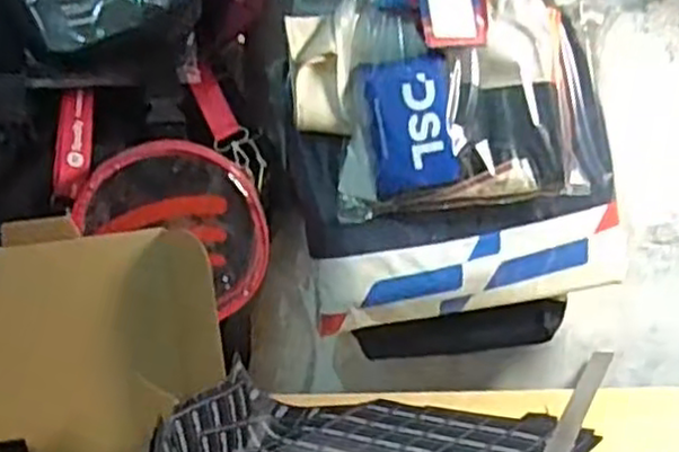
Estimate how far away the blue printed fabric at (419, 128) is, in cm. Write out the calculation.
Edges: (403, 61), (420, 190)
Physical size ≈ 14.4 cm
Apparent size = √((420 − 403)² + (190 − 61)²) = 130 px
Focal length ≈ 790 px
Distance from the camera = focal length × physical size / apparent size = 790 × 14.4 / 130 = 87.5 cm
